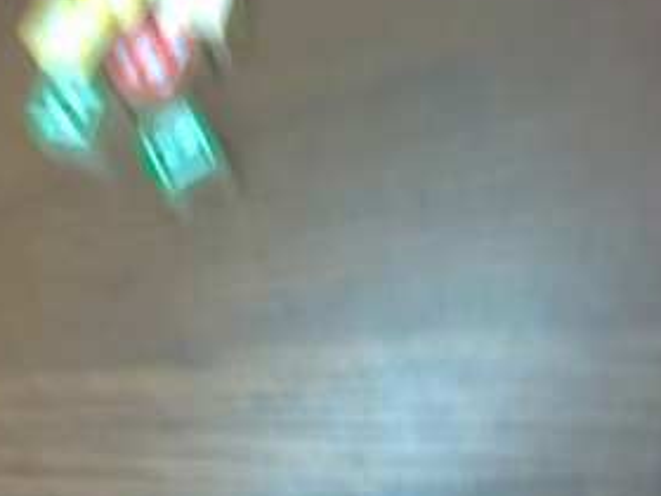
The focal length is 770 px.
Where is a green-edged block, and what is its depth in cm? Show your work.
Location: (175, 145)
Edge pixels: (144, 163), (210, 130)
Size in pixels = √((210 - 144)² + (163 - 130)²) = 74 px
Actual size ≈ 2.9 cm
Distance from the camera = focal length · actual size / size in pixels = 770 · 2.9 / 74 = 30.2 cm
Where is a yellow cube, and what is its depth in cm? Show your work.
Location: (67, 29)
Edge pixels: (41, 65), (82, 7)
Size in pixels = √((82 - 41)² + (65 - 7)²) = 71 px
Actual size ≈ 3.1 cm
Distance from the camera = focal length · actual size / size in pixels = 770 · 3.1 / 71 = 33.6 cm
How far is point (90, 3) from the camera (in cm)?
33.3
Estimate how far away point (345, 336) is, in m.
0.302
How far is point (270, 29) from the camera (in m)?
0.343
